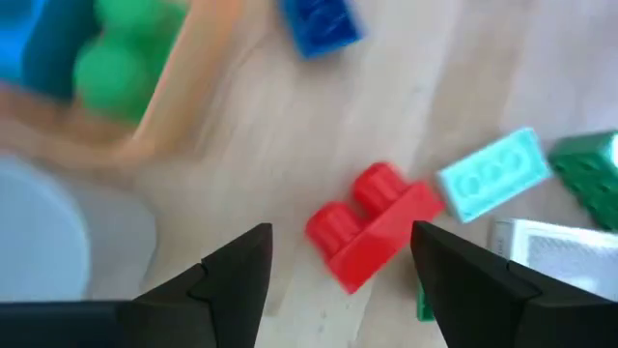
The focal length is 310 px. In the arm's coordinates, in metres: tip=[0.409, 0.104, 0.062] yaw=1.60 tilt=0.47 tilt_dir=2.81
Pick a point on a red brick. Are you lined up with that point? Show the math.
Red brick: pixel (372, 224)
Where the gripper would land: (319, 224)
Offset right in the picture ≈ 0.023 m
Offset up in the picture ≈ 0.000 m
Picture right, in the arm's axes = (cos(yaw), sin(yaw)) = (cos(1.60), sin(1.60)) = (-0.029, 1.000)
Picture up, in the arm's axes = (-sin(yaw), cos(yaw)) = (-1.000, -0.029)
Move = offset right × picture right + offset up × picture up = 0.023 × (-0.029, 1.000) + 0.000 × (-1.000, -0.029) = (-0.001, 0.023) m
Goal = tip + move = (0.409, 0.104) + (-0.001, 0.023) = (0.408, 0.127) m
Distance to move = √((-0.001)² + 0.023²) = 0.023 m
Lined up (within 0.02 m)? 0.023 ≥ 0.02, so no
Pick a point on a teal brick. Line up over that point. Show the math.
Teal brick: pixel (492, 174)
Where the gripper would land: (319, 224)
Offset right in the picture ≈ 0.102 m
Offset up in the picture ≈ 0.026 m
Picture right, in the arm's axes = (cos(yaw), sin(yaw)) = (cos(1.60), sin(1.60)) = (-0.029, 1.000)
Picture up, in the arm's axes = (-sin(yaw), cos(yaw)) = (-1.000, -0.029)
Move = offset right × picture right + offset up × picture up = 0.102 × (-0.029, 1.000) + 0.026 × (-1.000, -0.029) = (-0.029, 0.101) m
Goal = tip + move = (0.409, 0.104) + (-0.029, 0.101) = (0.380, 0.205) m
Distance to move = √((-0.029)² + 0.101²) = 0.105 m
Lined up before moving (within 0.02 m)? 0.105 ≥ 0.02, so no
